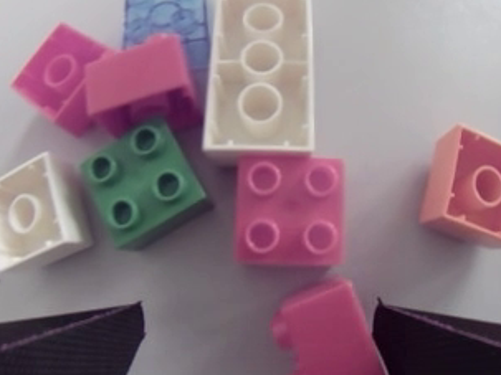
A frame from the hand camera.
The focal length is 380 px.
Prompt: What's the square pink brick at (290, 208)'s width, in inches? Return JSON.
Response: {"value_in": 1.2}

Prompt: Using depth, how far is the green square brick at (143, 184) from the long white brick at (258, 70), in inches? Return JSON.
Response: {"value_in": 2.0}

